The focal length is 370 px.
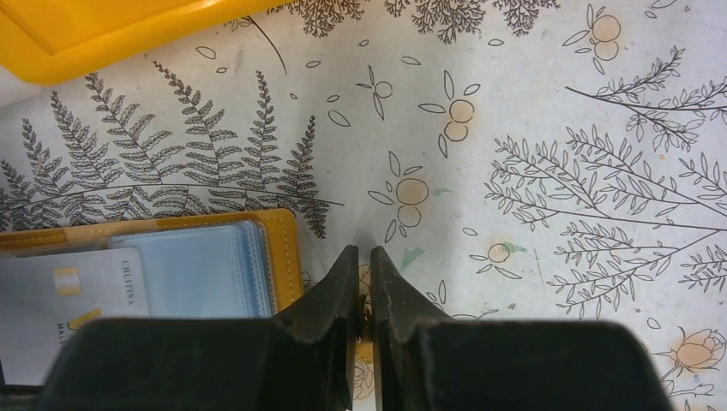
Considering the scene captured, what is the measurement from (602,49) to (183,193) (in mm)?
176

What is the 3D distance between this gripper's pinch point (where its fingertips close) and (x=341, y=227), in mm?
15

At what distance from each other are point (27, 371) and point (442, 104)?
196 millimetres

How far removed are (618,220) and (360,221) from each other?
103mm

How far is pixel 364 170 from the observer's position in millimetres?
150

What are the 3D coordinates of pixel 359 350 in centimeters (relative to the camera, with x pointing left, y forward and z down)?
(0.2, 9.7, 3.7)

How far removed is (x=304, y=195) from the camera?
0.152 metres

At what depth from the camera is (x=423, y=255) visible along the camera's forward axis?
0.499 ft

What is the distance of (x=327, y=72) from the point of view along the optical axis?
14.6cm

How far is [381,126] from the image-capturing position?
0.147 meters

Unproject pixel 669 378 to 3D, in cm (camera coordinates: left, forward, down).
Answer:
(-12.5, 15.2, 7.0)

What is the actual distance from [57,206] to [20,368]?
6.6 cm

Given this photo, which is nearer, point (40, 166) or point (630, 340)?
point (630, 340)

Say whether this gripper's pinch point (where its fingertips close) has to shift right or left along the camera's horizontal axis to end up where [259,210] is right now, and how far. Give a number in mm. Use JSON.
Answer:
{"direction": "left", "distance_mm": 44}

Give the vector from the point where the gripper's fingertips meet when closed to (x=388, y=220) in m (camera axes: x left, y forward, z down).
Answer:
(-0.010, 0.002, -0.014)

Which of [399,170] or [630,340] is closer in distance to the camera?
[630,340]

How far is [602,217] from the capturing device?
146 mm

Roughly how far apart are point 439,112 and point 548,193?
5.4cm

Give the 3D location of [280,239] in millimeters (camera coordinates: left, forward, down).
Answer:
(34, 145, 12)

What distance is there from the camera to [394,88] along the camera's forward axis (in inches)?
5.72

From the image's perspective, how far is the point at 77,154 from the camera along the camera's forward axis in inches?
6.15

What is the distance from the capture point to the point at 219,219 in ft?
0.502

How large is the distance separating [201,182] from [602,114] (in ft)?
0.534

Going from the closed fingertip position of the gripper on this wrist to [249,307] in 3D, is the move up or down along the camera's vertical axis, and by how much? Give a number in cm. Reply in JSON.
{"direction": "down", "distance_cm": 2.0}
